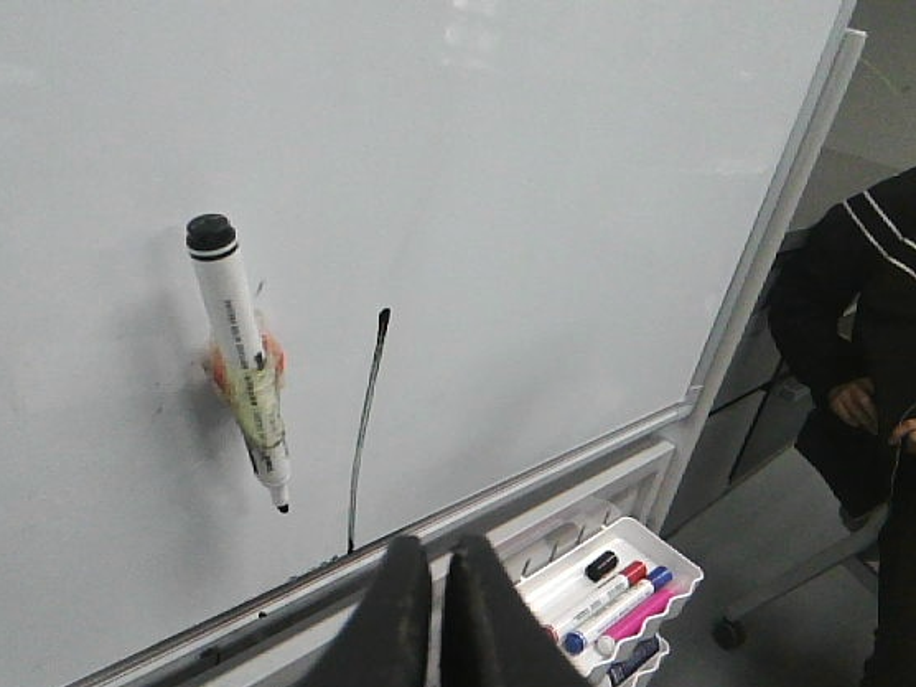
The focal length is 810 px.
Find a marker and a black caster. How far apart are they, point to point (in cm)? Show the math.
Marker: at (252, 394), depth ≈ 28.1 cm
Black caster: at (729, 633), depth ≈ 173.7 cm
Offset in the image plane ≈ 87.8 cm
Depth offset = 173.7 - 28.1 = 145.6 cm
Total distance = √(offset in the image plane² + depth offset²) = √(87.8² + 145.6²) = 170.0 cm
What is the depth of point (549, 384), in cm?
50.0
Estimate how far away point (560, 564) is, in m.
0.680
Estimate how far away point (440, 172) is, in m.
0.335
